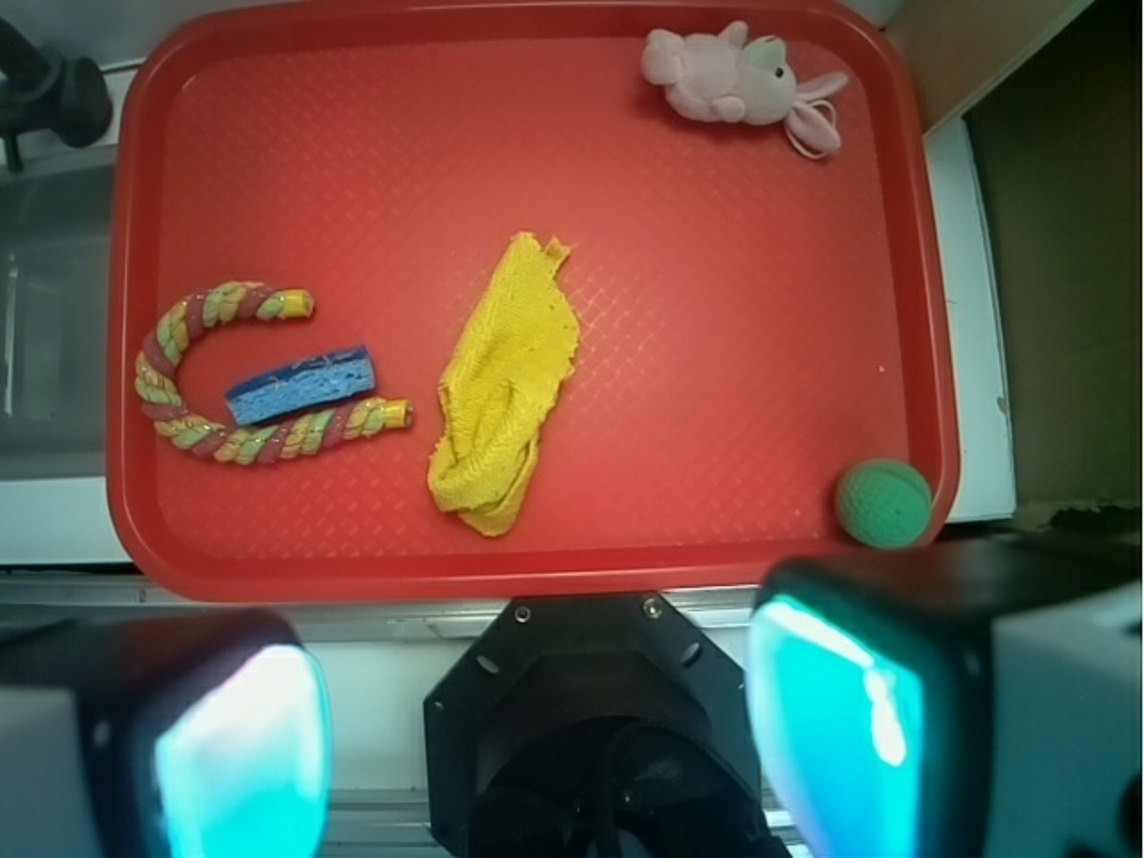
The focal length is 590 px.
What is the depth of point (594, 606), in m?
0.28
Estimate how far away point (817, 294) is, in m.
0.30
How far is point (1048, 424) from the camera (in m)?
0.28
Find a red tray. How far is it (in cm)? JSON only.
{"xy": [354, 152], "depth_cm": 30.2}
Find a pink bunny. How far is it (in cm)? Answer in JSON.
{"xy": [721, 79], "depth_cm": 27.8}
